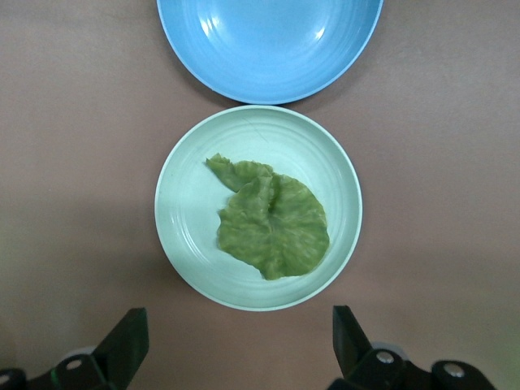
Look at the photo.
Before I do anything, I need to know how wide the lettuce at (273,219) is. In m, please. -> 0.103 m
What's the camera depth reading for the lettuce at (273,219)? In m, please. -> 0.310 m
